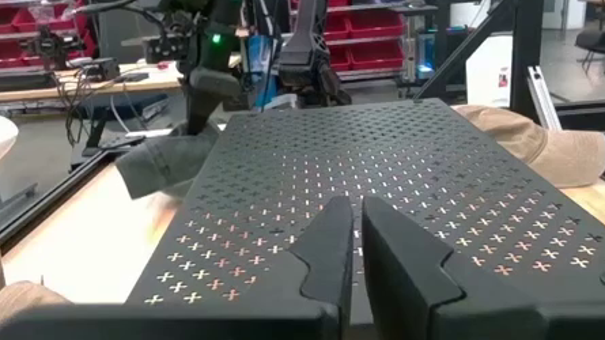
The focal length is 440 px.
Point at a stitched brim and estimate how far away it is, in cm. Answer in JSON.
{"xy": [570, 163], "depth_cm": 55.5}
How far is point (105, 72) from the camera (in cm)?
214.9
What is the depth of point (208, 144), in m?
0.608
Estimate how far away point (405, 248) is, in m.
0.077
